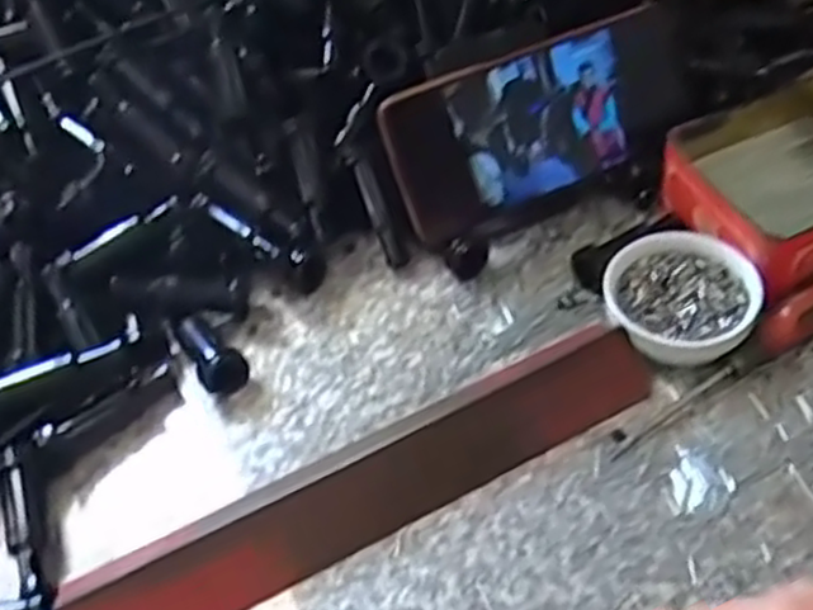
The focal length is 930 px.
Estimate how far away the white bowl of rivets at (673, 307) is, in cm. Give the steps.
Opposite edges: (602, 296), (765, 296)
Physical span across the view ≈ 7.9 cm
Span in pixels = 765 - 602 = 163 px
Distance from the camera = focal length × physical span / span in pixels = 930 × 7.9 / 163 = 45.1 cm
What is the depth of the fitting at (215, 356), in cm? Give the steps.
Opposite edges: (182, 318), (238, 391)
Physical span across the view ≈ 4.5 cm
Span in pixels = √((238 - 182)² + (391 - 318)²) = 92 px
Distance from the camera = focal length × physical span / span in pixels = 930 × 4.5 / 92 = 45.5 cm
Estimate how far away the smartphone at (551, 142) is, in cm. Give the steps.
Opposite edges: (394, 178), (683, 77)
Physical span across the view ≈ 16.0 cm
Span in pixels = √((683 - 394)² + (178 - 77)²) = 306 px
Distance from the camera = focal length × physical span / span in pixels = 930 × 16.0 / 306 = 48.6 cm
